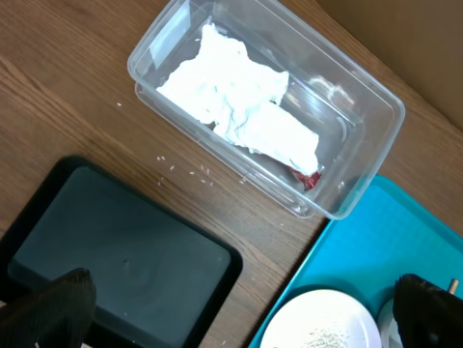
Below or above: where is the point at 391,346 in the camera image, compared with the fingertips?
Below.
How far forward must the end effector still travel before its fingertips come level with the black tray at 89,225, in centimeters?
27.2 centimeters.
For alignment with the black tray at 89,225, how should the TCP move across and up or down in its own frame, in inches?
Left 8.3 inches / down 6.7 inches.
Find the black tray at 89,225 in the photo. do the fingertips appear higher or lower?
Lower.
